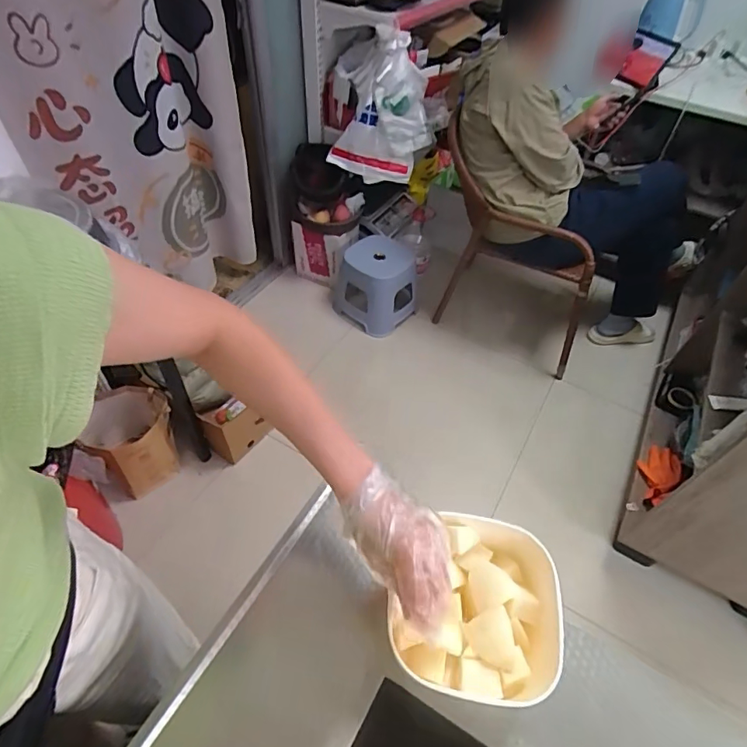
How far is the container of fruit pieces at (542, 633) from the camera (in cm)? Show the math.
Edges: (478, 514), (478, 704)
Real span ≈ 19.8 cm
Span in the image = 704 - 514 = 190 px
Focal length ≈ 480 px
Distance from the camera = focal length · real span / span in the image = 480 · 19.8 / 190 = 50.0 cm
